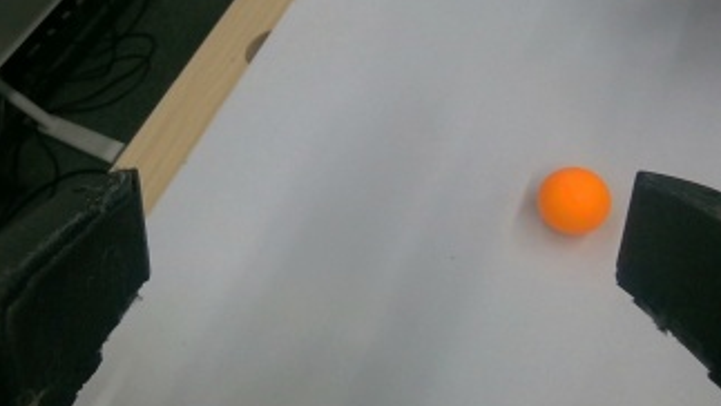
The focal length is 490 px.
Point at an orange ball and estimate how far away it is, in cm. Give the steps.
Location: (574, 201)
Edge pixels: (539, 201), (610, 201)
Size in pixels = 610 - 539 = 71 px
Physical size ≈ 3.9 cm
Depth = focal length × physical size / size in pixels = 490 × 3.9 / 71 = 26.9 cm
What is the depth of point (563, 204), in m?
0.278
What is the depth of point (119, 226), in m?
0.077
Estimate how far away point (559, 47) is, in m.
0.374
